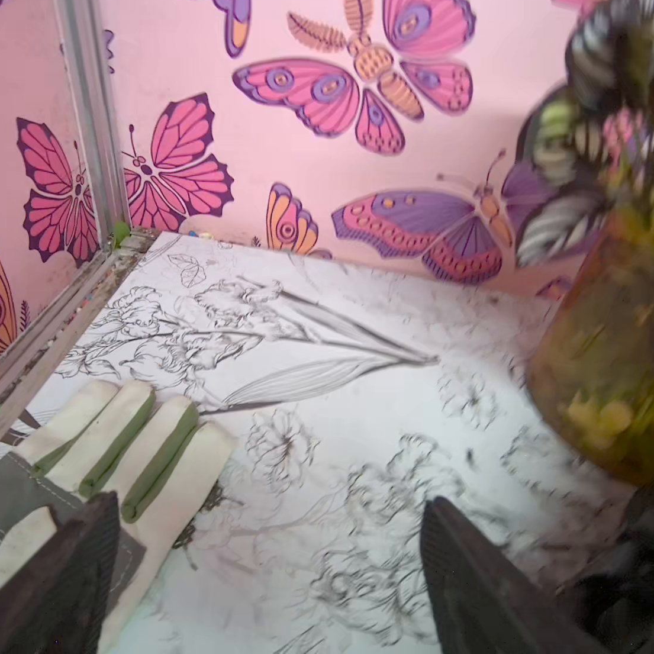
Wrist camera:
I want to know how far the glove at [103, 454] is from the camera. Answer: The camera is 0.281 m from the glove at [103, 454].
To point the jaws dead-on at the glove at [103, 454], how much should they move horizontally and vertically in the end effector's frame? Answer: The sideways and vertical offset from the gripper's axis to the glove at [103, 454] is 0.119 m left and 0.135 m down.
